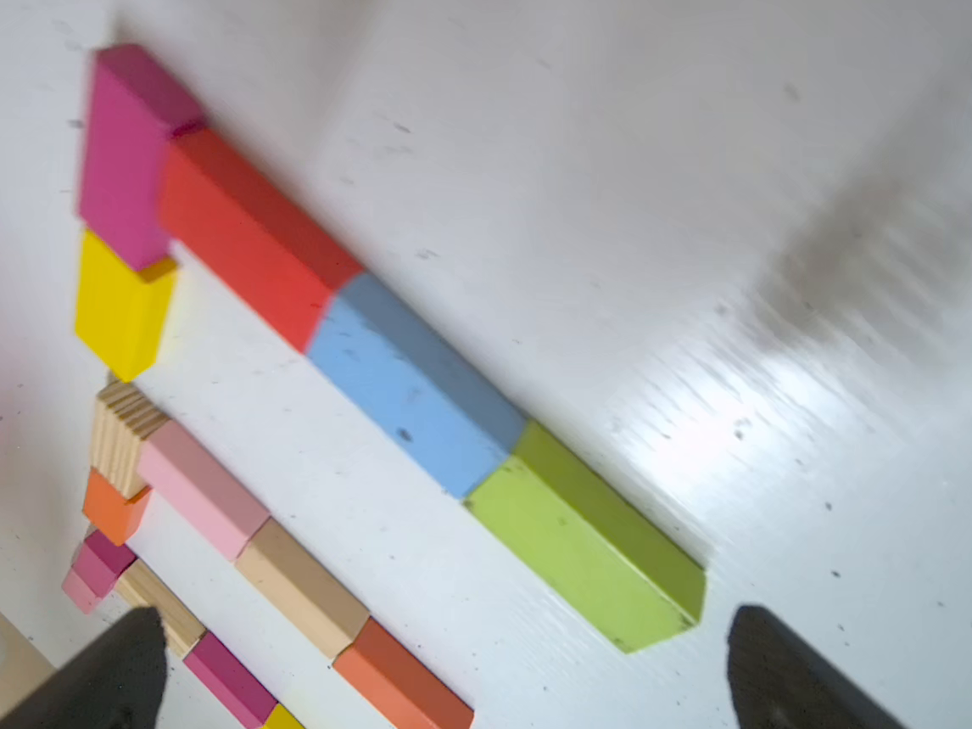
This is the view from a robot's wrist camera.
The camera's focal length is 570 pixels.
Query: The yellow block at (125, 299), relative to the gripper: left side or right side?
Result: left
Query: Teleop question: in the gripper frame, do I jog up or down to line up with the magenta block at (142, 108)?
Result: up
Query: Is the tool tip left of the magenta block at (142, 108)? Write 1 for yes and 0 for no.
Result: 0
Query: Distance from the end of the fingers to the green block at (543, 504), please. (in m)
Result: 0.056 meters
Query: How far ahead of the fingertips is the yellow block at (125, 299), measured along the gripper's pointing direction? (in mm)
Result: 110 millimeters
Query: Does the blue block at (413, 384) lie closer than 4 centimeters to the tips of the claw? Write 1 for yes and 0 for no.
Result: 0
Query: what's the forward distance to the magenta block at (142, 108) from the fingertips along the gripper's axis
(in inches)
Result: 3.6 inches
